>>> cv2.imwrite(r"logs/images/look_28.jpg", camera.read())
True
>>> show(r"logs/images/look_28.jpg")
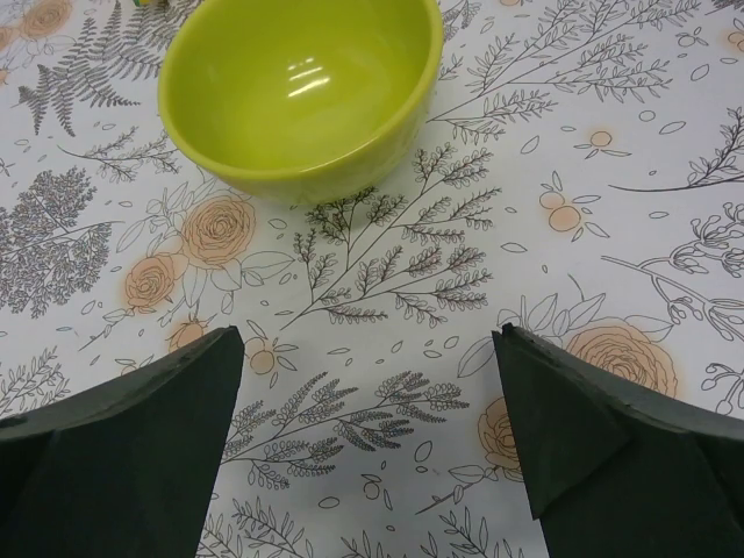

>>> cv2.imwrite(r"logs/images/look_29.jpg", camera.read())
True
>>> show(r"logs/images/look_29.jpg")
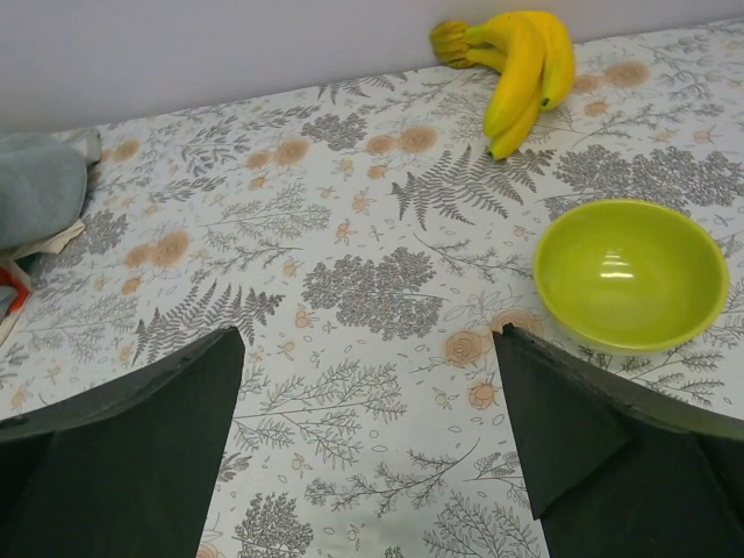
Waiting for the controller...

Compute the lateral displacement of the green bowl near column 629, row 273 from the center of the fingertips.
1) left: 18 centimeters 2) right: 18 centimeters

2)

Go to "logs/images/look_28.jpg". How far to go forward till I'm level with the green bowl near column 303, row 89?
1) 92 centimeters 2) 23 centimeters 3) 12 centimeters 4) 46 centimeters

3)

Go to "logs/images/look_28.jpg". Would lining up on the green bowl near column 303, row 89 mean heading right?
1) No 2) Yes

1)

